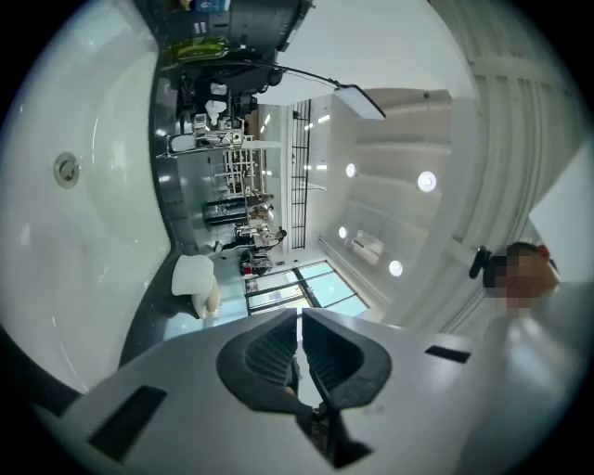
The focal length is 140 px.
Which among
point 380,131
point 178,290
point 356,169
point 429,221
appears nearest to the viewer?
point 178,290

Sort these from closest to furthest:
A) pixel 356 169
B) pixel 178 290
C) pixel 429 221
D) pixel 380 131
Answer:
pixel 178 290, pixel 429 221, pixel 380 131, pixel 356 169

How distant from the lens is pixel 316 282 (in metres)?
5.746

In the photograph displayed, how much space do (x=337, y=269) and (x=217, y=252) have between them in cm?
511.7

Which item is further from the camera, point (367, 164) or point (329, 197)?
point (329, 197)

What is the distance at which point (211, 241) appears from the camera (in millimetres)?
2361

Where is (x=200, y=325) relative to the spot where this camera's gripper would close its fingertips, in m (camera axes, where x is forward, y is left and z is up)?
(0.183, 0.270, -0.180)

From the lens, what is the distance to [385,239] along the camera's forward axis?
476.8cm

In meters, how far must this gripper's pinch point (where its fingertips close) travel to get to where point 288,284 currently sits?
5.749

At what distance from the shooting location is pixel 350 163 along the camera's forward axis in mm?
5320

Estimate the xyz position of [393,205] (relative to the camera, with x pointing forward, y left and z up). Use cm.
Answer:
(444.2, -340.1, 118.8)

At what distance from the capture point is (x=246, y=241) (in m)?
2.892

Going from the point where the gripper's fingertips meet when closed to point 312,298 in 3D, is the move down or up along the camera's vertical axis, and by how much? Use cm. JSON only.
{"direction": "down", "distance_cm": 223.8}

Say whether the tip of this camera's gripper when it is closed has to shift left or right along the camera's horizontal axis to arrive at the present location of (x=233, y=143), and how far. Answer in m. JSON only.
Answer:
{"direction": "left", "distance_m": 0.158}

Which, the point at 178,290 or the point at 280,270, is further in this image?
the point at 280,270

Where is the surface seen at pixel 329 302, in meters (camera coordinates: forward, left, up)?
(4.930, -1.164, -2.446)

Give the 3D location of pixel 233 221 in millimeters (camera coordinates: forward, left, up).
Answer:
(2626, 1308, 339)

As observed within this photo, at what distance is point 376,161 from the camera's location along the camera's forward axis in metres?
4.656

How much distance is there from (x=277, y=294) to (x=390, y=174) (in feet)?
20.298

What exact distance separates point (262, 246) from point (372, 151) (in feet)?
17.807

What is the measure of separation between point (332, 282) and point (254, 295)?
3264 millimetres

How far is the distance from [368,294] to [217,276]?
5277 mm

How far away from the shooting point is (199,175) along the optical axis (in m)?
1.975

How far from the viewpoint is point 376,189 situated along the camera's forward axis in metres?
4.961

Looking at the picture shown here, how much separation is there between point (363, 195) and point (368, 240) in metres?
1.940

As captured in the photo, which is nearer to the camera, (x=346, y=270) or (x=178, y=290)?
(x=178, y=290)

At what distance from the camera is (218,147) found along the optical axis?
0.260 meters
